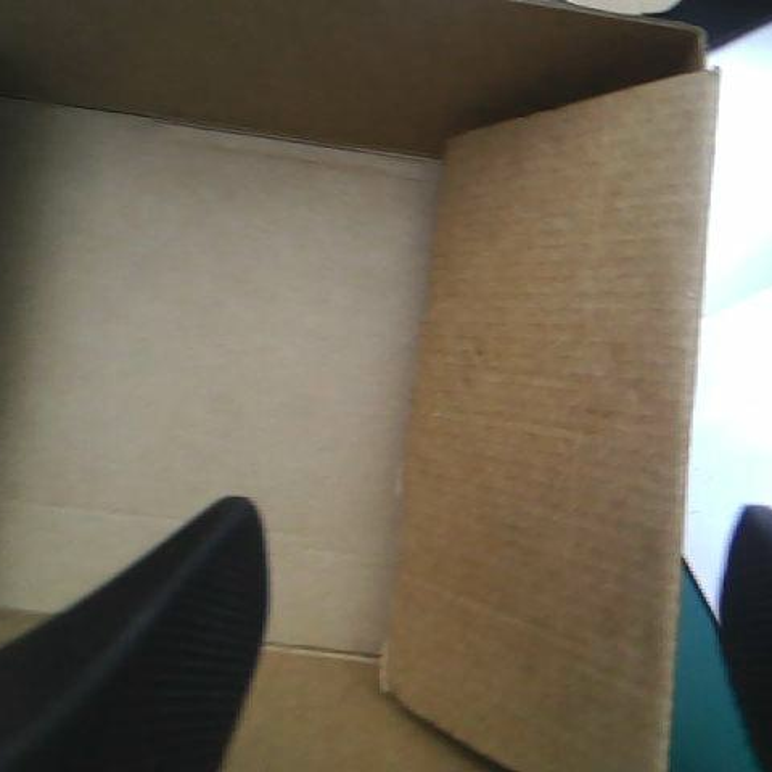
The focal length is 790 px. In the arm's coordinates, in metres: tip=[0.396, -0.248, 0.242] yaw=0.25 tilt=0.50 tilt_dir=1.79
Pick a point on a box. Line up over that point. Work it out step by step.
Box: pixel (234, 193)
Where the gripper would land: (479, 499)
Error right in the picture ≈ -0.095 m
Error up in the picture ≈ 0.111 m
Picture right, in the arm's axes = (cos(yaw), sin(yaw)) = (cos(0.25), sin(0.25)) = (0.969, 0.247)
Picture up, in the arm's axes = (-sin(yaw), cos(yaw)) = (-0.247, 0.969)
Move = error right × picture right + error up × picture up = -0.095 × (0.969, 0.247) + 0.111 × (-0.247, 0.969) = (-0.119, 0.084) m
New position = tip + move = (0.396, -0.248) + (-0.119, 0.084) = (0.277, -0.164) m
Length of the move = √((-0.119)² + 0.084²) = 0.146 m
Lined up before the move (within 0.02 m)? 0.146 ≥ 0.02, so no
